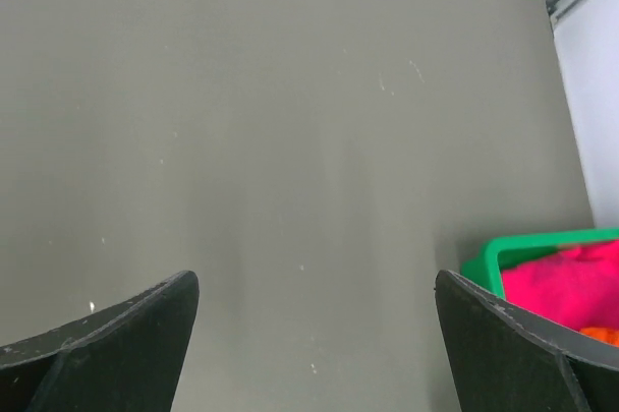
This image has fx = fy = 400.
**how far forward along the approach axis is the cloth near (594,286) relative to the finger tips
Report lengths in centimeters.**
10.5 centimeters

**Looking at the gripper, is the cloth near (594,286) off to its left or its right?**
right

